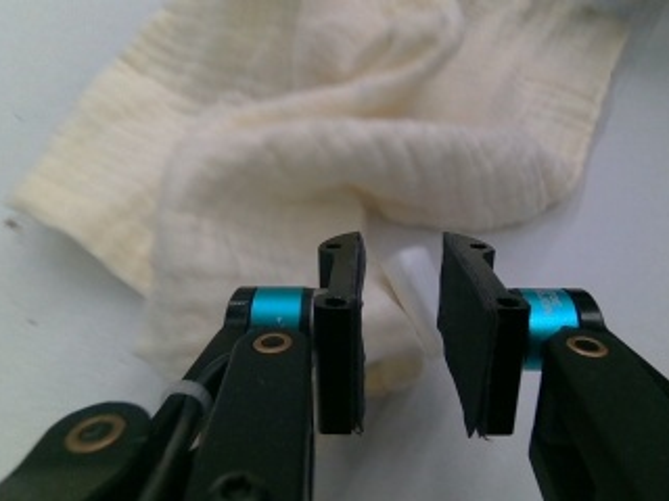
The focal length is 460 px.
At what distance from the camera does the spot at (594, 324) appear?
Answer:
roughly 7.7 centimeters
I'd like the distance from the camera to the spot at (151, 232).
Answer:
roughly 14.9 centimeters
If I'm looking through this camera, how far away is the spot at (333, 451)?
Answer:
roughly 12.7 centimeters
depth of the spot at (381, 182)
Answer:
roughly 16.0 centimeters
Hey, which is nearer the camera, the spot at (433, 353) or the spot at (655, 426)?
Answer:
the spot at (655, 426)
